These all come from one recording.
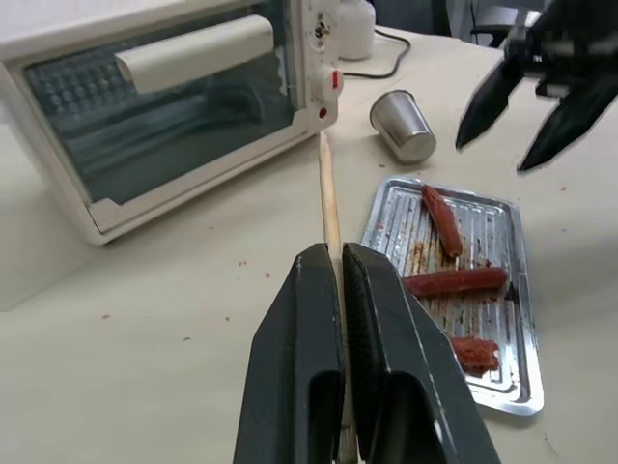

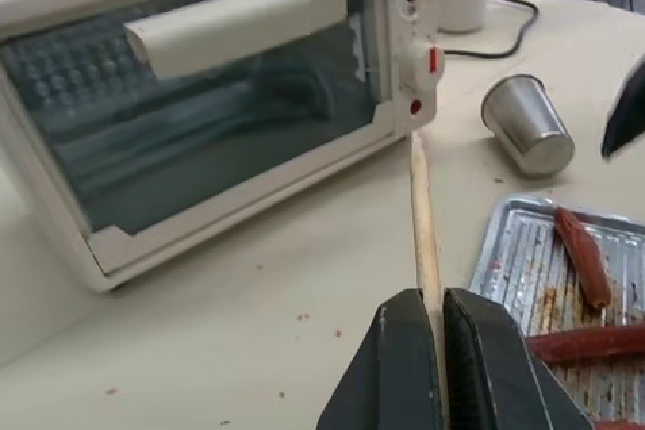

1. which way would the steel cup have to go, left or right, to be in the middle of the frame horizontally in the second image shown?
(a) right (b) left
b
